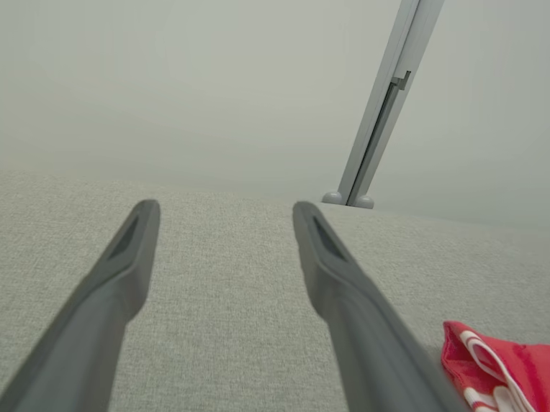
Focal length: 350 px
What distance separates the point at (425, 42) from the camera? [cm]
Approximately 62.8 centimetres

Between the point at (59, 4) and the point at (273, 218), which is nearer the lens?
The point at (273, 218)

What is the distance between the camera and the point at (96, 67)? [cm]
Approximately 59.9 centimetres

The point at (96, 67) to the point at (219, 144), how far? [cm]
Approximately 26.7 centimetres

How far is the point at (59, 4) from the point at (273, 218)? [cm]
Approximately 53.1 centimetres

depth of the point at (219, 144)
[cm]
Approximately 69.2 centimetres

